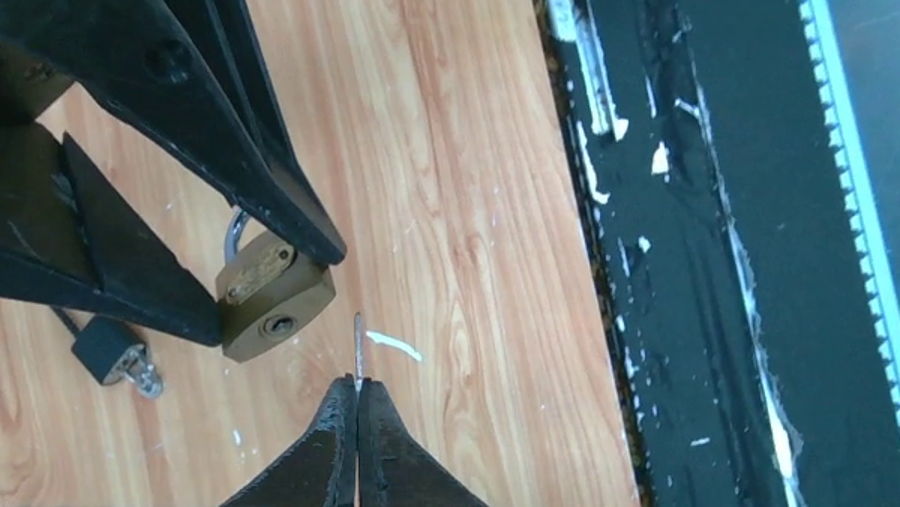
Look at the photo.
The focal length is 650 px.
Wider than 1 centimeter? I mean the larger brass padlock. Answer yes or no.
yes
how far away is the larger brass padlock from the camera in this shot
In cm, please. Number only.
17.4
